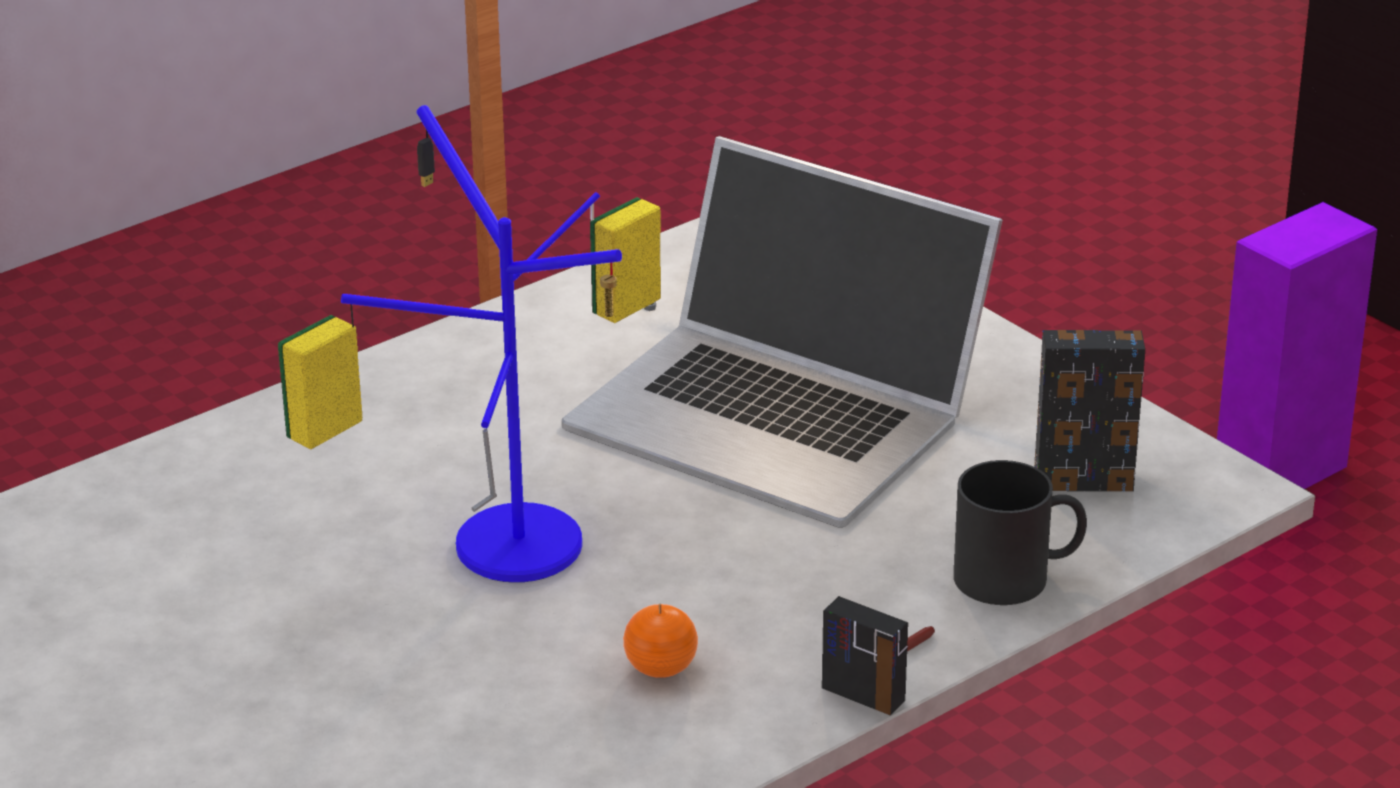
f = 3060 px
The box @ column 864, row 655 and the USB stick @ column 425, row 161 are 0.6 m apart.
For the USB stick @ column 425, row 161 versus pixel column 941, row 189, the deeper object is pixel column 941, row 189.
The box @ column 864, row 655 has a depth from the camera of 2.8 m.
